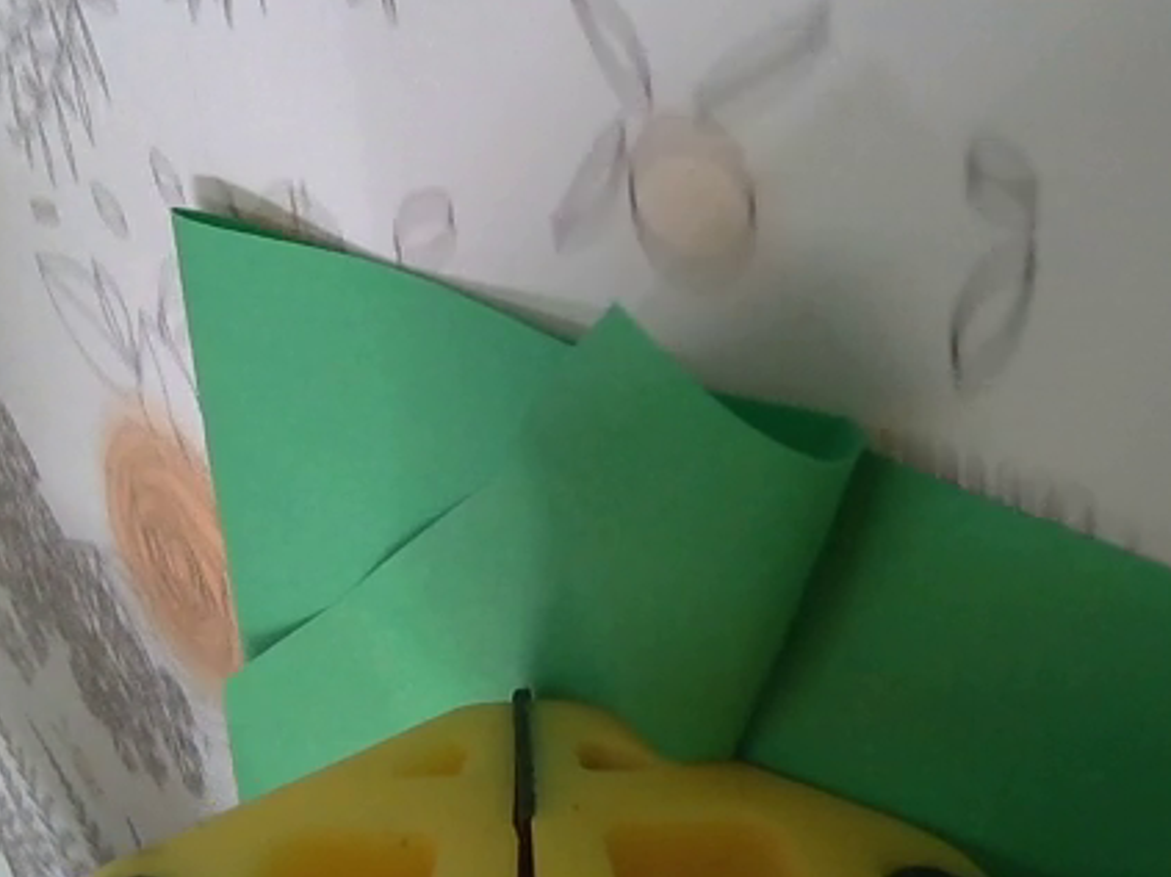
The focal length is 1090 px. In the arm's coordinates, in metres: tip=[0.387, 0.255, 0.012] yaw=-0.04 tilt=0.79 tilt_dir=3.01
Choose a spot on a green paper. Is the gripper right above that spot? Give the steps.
Green paper: at (574, 582)
Where the gripper would land: (538, 741)
Gap right in the picture ≈ 0.006 m
Gap up in the picture ≈ 0.021 m
Picture right, in the arm's axes = (cos(yaw), sin(yaw)) = (cos(-0.04), sin(-0.04)) = (0.999, -0.040)
Picture up, in the arm's axes = (-sin(yaw), cos(yaw)) = (0.040, 0.999)
Move = gap right · picture right + gap up · picture up = 0.006 · (0.999, -0.040) + 0.021 · (0.040, 0.999) = (0.007, 0.021) m
New position = tip + move = (0.387, 0.255) + (0.007, 0.021) = (0.394, 0.276) m
Length of the move = √(0.007² + 0.021²) = 0.022 m
Lined up (within 0.02 m)? 0.022 ≥ 0.02, so no
